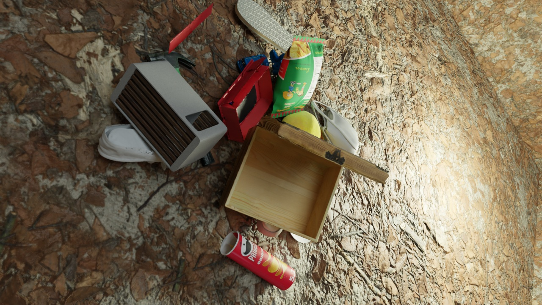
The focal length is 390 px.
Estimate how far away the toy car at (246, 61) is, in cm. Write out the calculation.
Edge pixels: (236, 67), (267, 59)
Actual size across the view ≈ 10.1 cm
Size in pixels = √((267 - 236)² + (67 - 59)²) = 32 px
Distance from the camera = focal length · actual size / size in pixels = 390 · 10.1 / 32 = 123.1 cm
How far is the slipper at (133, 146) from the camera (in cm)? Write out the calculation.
Edge pixels: (99, 154), (158, 155)
Actual size across the view ≈ 14.1 cm
Size in pixels = √((158 - 99)² + (155 - 154)²) = 59 px
Distance from the camera = focal length · actual size / size in pixels = 390 · 14.1 / 59 = 93.2 cm
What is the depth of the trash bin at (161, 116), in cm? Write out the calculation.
Edge pixels: (128, 67), (205, 155)
Actual size across the view ≈ 27.0 cm
Size in pixels = √((205 - 128)² + (155 - 67)²) = 117 px
Distance from the camera = focal length · actual size / size in pixels = 390 · 27.0 / 117 = 90.0 cm
